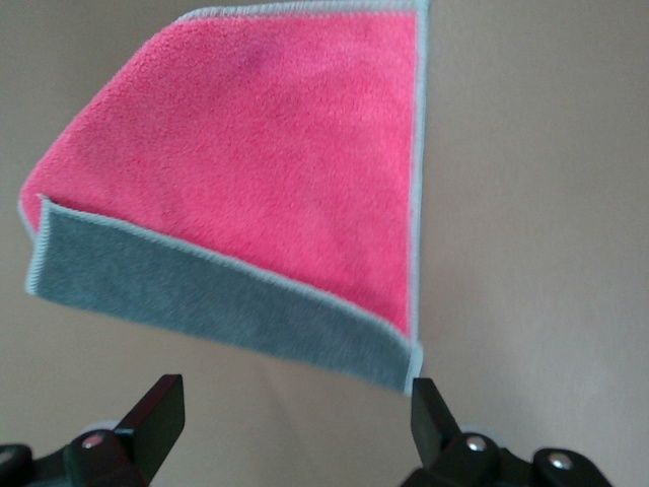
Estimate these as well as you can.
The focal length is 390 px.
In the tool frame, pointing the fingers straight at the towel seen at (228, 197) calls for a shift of 0.044 m to the left and 0.079 m up.
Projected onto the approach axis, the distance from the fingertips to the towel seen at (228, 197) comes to 0.066 m.
